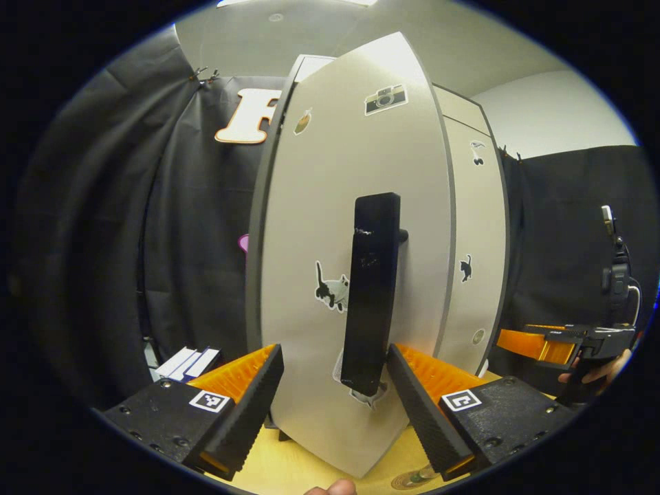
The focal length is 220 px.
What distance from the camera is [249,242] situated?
283 millimetres

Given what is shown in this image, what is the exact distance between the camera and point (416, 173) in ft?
0.457

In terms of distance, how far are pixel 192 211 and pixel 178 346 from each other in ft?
1.657

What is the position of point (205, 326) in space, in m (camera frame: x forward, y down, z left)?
(0.595, 0.293, 0.409)

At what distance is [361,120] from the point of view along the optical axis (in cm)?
18.0

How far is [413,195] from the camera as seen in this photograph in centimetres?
14.1

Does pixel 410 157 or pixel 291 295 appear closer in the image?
pixel 410 157

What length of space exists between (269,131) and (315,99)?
0.096 metres

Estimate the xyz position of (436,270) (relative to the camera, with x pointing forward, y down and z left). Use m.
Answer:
(0.126, 0.016, -0.067)

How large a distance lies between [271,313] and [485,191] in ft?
1.552

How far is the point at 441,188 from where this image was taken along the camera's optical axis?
0.411 feet

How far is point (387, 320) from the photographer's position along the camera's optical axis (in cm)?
12.6

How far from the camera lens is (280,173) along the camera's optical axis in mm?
276

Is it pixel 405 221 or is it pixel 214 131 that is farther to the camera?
pixel 214 131

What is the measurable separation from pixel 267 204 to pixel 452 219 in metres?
0.239

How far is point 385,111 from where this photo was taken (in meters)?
0.160

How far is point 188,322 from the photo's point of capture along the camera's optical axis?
0.568 meters

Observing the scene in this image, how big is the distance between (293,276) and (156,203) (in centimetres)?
58.3

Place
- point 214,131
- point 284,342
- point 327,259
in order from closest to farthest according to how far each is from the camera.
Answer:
point 327,259 < point 284,342 < point 214,131

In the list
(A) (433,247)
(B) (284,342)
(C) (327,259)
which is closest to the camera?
(A) (433,247)

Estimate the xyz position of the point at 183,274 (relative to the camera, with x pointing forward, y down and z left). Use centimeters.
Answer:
(56.2, 9.2, 45.1)

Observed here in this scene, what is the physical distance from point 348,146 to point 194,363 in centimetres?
53.7
